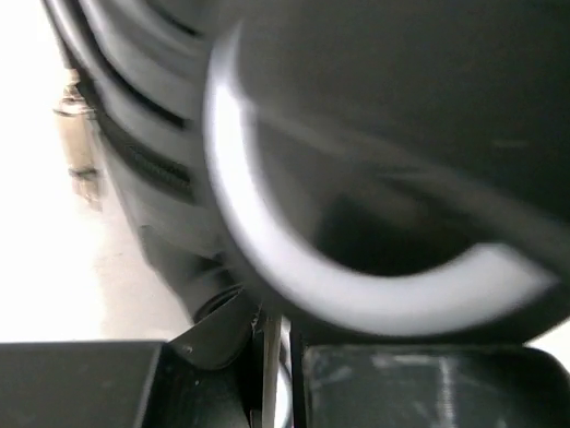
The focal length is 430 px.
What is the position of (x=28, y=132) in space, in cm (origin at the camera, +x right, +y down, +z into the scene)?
(-15.9, -5.1, 27.1)

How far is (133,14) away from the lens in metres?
0.121

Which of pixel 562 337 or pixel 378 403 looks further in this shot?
pixel 562 337

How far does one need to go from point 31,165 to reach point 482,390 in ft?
0.935

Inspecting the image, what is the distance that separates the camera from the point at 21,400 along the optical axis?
0.103 ft

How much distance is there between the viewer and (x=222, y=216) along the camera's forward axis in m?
0.070

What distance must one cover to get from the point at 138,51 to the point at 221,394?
0.113 meters

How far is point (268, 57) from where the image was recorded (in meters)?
0.060

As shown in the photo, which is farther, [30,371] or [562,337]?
[562,337]

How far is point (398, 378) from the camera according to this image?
31 millimetres

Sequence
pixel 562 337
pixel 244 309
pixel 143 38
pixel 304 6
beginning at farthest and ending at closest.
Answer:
1. pixel 562 337
2. pixel 143 38
3. pixel 244 309
4. pixel 304 6

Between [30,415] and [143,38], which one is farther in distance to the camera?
[143,38]

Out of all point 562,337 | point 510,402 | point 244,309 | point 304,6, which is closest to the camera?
point 510,402

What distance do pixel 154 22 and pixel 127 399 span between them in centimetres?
11.2

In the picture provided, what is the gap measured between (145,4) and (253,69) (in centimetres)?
7.4

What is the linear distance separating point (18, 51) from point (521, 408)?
1.204 feet

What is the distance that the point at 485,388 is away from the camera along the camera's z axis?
0.100 feet

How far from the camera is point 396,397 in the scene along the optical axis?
3.0cm

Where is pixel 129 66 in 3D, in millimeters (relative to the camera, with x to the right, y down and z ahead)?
(-49, -47, 137)

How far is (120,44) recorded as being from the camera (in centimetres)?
13.3

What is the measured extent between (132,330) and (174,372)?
0.182 m

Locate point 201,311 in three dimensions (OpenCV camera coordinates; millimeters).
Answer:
(-41, 48, 209)

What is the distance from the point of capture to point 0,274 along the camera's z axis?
219mm
